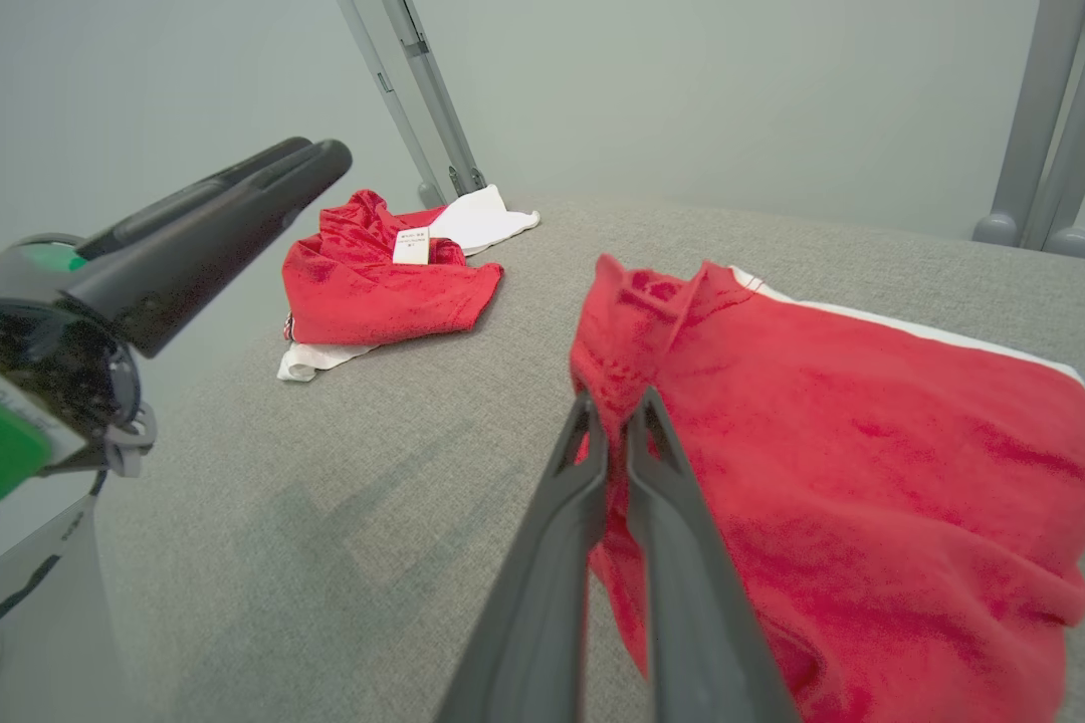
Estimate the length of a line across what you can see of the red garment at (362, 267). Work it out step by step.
Real span ≈ 16.4 cm
Edges: (283, 267), (500, 267)
Apparent span = 500 - 283 = 217 px
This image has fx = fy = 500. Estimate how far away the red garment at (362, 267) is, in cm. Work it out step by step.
Distance = focal length · real span / apparent span = 500 · 16.4 / 217 = 37.8 cm
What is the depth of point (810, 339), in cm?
18.9
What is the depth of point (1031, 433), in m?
0.15
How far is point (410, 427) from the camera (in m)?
0.29
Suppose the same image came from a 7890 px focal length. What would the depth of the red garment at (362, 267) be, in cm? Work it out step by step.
Distance = focal length · real span / apparent span = 7890 · 16.4 / 217 = 596.3 cm
